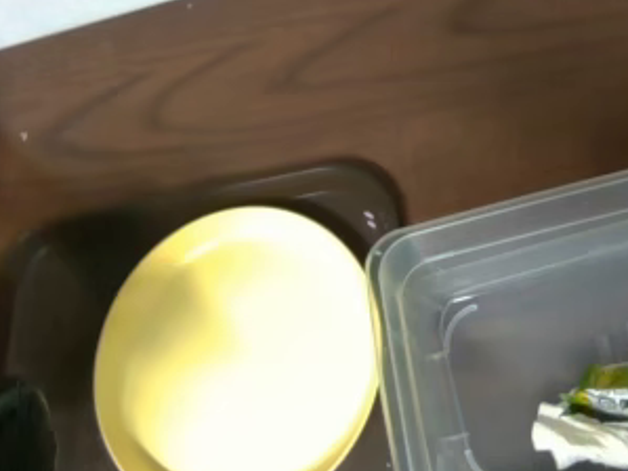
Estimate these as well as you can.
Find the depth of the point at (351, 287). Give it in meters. Around 0.421 meters.
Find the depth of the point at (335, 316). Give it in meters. Around 0.420 meters.
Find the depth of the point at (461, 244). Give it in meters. Around 0.348 meters.
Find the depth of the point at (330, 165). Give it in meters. Around 0.457 meters.
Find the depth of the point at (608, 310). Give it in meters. Around 0.364 meters.
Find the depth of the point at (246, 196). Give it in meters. Around 0.470 meters.
